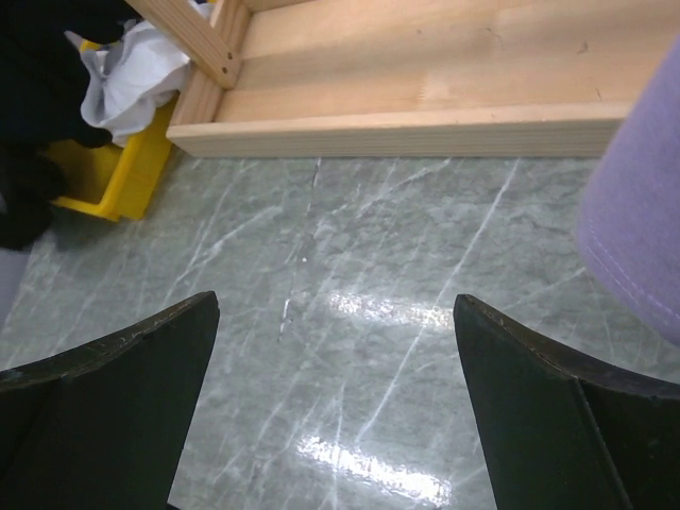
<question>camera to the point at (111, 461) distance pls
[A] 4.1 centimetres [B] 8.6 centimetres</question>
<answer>B</answer>
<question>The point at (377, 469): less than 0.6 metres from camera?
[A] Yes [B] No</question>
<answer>A</answer>
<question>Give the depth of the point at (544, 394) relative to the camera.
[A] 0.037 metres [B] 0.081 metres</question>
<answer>B</answer>
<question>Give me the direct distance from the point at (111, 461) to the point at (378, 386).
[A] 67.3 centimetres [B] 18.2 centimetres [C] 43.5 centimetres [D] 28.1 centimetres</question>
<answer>D</answer>
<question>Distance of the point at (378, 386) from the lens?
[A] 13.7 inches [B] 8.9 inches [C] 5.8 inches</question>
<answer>A</answer>
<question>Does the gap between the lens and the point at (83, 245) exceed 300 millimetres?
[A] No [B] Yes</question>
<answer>B</answer>
